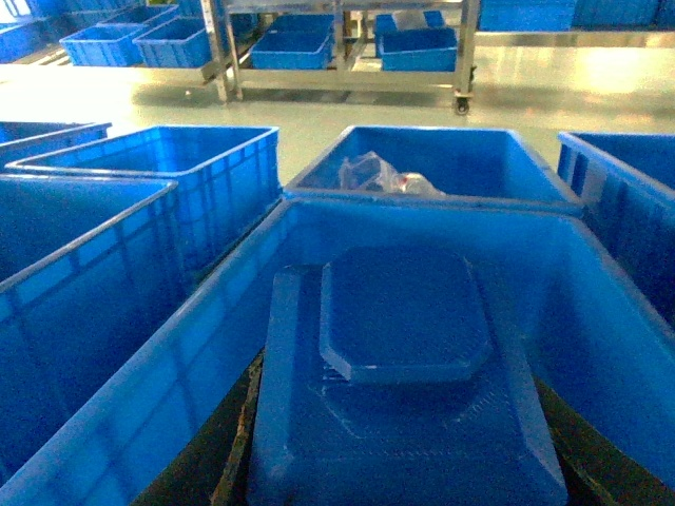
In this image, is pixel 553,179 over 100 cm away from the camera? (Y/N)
N.
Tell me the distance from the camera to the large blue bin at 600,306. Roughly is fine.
Depth: 34 cm.
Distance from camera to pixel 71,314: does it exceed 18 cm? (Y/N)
Y.
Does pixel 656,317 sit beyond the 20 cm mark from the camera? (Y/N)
Y.
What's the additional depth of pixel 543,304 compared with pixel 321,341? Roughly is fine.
Roughly 40 cm.
